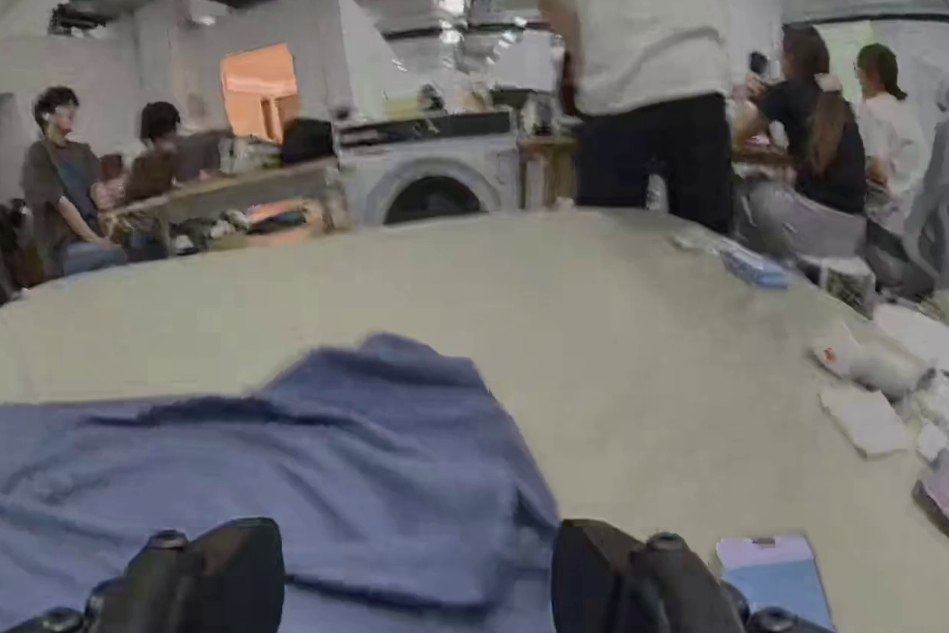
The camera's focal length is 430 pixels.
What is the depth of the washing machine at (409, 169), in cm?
142.7
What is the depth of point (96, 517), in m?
0.262
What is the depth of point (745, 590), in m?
0.168
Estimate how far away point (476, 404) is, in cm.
34.1
